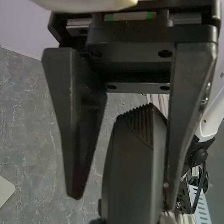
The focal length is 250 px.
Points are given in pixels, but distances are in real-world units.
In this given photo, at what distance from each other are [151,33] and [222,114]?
352mm

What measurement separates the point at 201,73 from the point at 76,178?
3.58 inches

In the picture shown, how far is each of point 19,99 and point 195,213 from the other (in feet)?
1.52

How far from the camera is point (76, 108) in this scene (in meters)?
0.14

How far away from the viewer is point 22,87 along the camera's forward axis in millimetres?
632

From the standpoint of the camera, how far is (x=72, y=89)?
0.14 metres

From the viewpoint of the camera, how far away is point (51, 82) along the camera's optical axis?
0.14 metres

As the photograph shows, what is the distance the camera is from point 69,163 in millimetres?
151

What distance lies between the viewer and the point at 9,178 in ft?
1.54

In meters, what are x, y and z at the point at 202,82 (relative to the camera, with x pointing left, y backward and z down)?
(-0.042, -0.113, -0.013)

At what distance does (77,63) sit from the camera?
5.32 inches

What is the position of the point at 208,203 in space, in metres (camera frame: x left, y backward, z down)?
(-0.223, -0.575, 0.193)

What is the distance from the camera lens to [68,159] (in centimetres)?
15.1

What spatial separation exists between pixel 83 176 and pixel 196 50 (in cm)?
9.5

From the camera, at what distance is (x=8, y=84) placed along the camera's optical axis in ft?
2.04

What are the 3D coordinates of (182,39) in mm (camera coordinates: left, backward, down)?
(-33, -112, -32)
